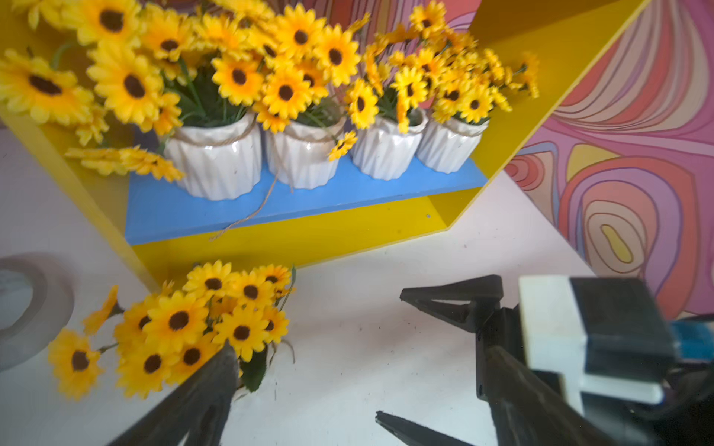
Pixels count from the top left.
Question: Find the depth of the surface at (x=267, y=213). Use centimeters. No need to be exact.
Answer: It's about 28 cm away.

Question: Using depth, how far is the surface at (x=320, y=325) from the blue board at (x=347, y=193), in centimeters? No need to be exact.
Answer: Looks like 18 cm.

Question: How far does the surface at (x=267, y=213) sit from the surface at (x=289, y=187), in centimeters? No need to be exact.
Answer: That's roughly 4 cm.

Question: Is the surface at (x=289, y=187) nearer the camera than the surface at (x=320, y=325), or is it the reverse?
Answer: The surface at (x=289, y=187).

